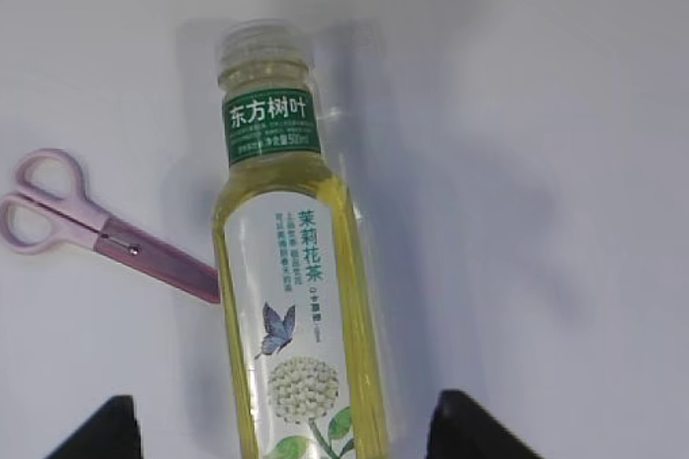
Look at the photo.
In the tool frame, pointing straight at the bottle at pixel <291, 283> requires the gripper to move down.
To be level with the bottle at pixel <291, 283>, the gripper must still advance 0.134 m.
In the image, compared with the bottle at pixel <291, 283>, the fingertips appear lower.
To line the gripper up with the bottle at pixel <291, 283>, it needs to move 0.007 m to the right.
